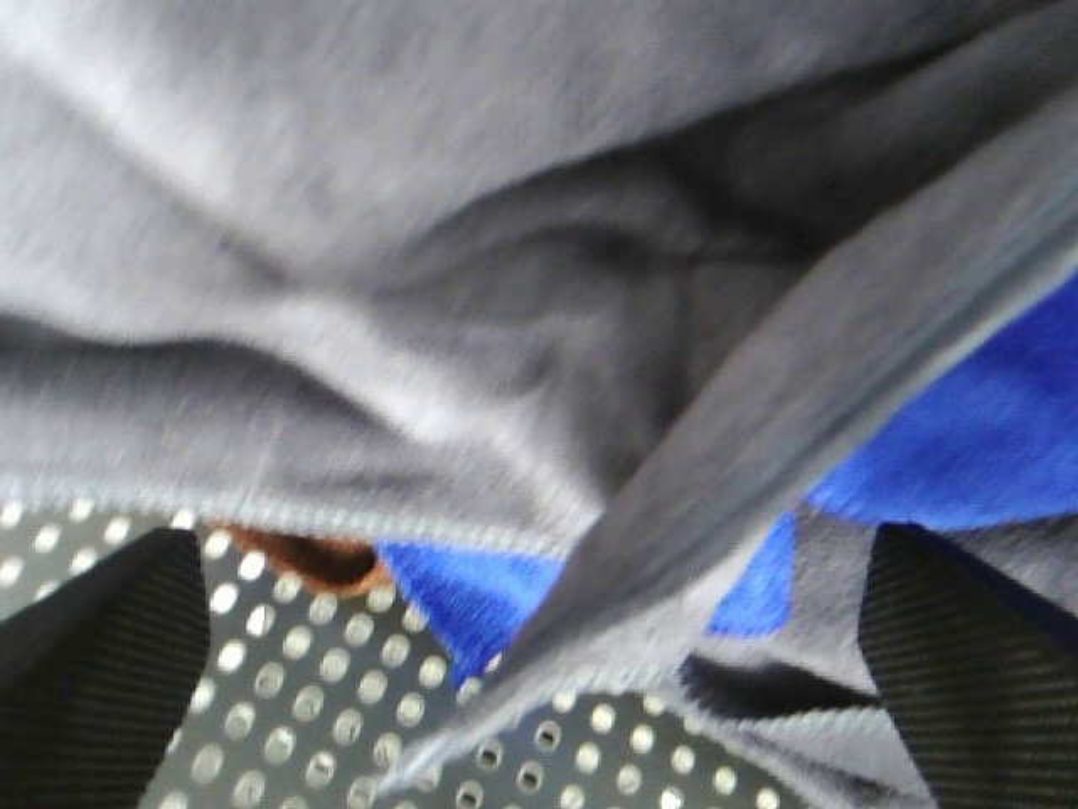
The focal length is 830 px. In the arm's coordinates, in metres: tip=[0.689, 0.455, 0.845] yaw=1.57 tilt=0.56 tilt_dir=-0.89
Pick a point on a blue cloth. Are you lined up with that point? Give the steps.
Blue cloth: at (977, 439)
Where the gripper would land: (535, 586)
Gap right in the picture ≈ 0.052 m
Gap up in the picture ≈ 0.013 m
Picture right, in the arm's axes = (cos(yaw), sin(yaw)) = (cos(1.57), sin(1.57)) = (0.001, 1.000)
Picture up, in the arm's axes = (-sin(yaw), cos(yaw)) = (-1.000, 0.001)
Move = gap right * picture right + gap up * picture up = 0.052 * (0.001, 1.000) + 0.013 * (-1.000, 0.001) = (-0.013, 0.052) m
New position = tip + move = (0.689, 0.455) + (-0.013, 0.052) = (0.676, 0.507) m
Length of the move = sqrt((-0.013)^2 + 0.052^2) = 0.054 m
Lined up (within 0.02 m)? 0.054 >= 0.02, so no
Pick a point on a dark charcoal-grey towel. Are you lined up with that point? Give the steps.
Dark charcoal-grey towel: at (423, 287)
Where the gripper would land: (535, 586)
Gap right in the picture ≈ -0.026 m
Gap up in the picture ≈ 0.034 m
Picture right, in the arm's axes = (cos(yaw), sin(yaw)) = (cos(1.57), sin(1.57)) = (0.001, 1.000)
Picture up, in the arm's axes = (-sin(yaw), cos(yaw)) = (-1.000, 0.001)
Move = gap right * picture right + gap up * picture up = -0.026 * (0.001, 1.000) + 0.034 * (-1.000, 0.001) = (-0.034, -0.026) m
New position = tip + move = (0.689, 0.455) + (-0.034, -0.026) = (0.655, 0.429) m
Length of the move = sqrt((-0.034)^2 + (-0.026)^2) = 0.043 m
Lined up (within 0.02 m)? 0.043 >= 0.02, so no
